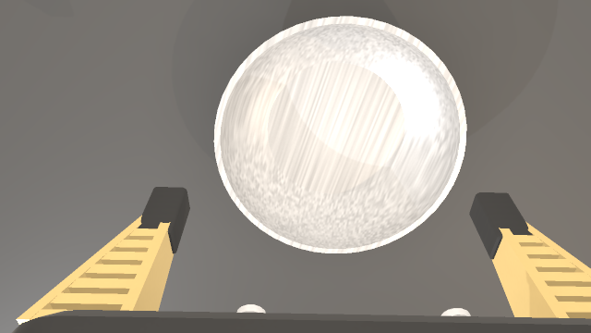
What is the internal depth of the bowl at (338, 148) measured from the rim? Approximately 18 mm
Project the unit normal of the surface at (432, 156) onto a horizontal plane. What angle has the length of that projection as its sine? Approximately 45°
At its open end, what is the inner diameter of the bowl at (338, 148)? Approximately 87 mm
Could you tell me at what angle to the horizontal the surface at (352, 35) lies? Approximately 47°
